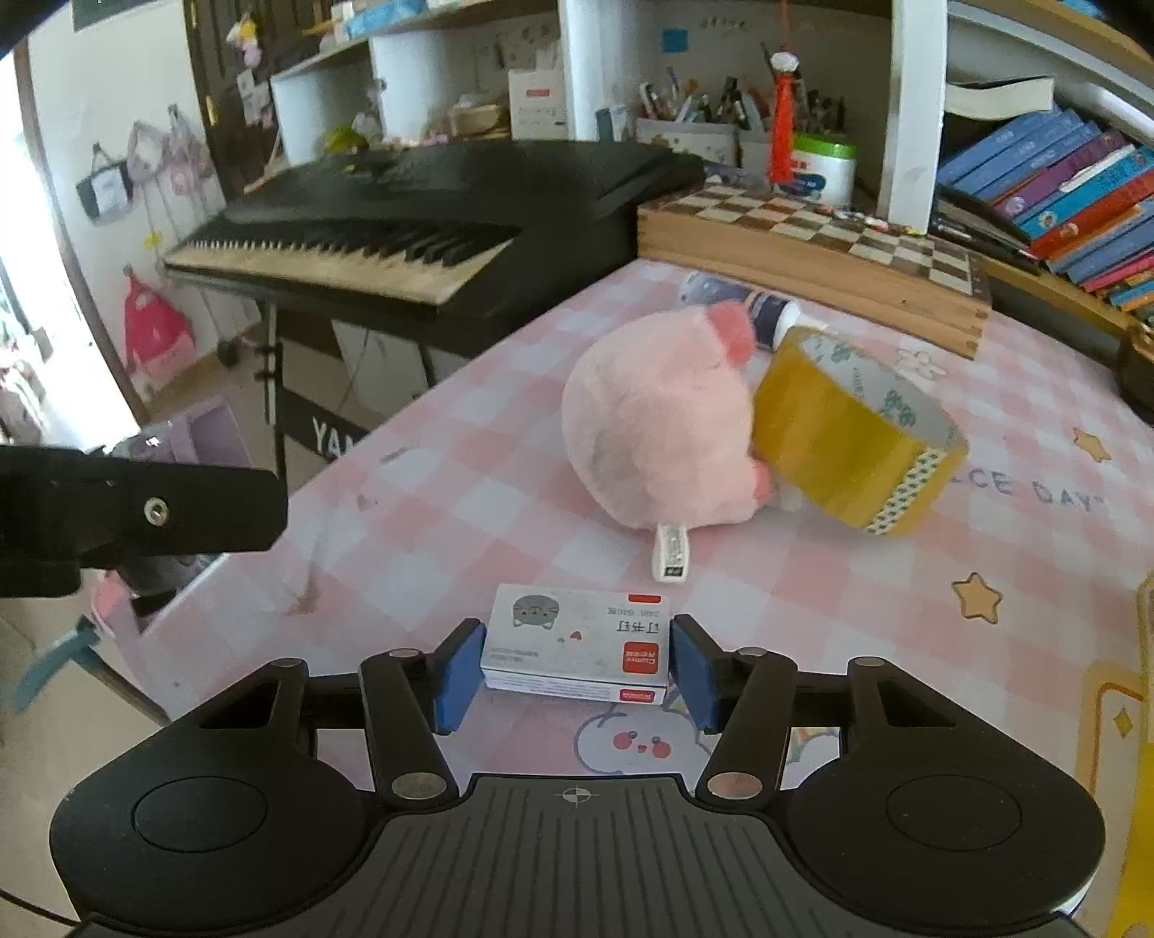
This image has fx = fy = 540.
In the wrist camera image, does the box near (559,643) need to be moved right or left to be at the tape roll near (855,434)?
Right.
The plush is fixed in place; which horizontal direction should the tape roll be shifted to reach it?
Left.
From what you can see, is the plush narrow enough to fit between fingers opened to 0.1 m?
Yes.
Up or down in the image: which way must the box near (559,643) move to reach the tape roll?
Up.
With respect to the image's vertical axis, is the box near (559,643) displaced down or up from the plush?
Down.
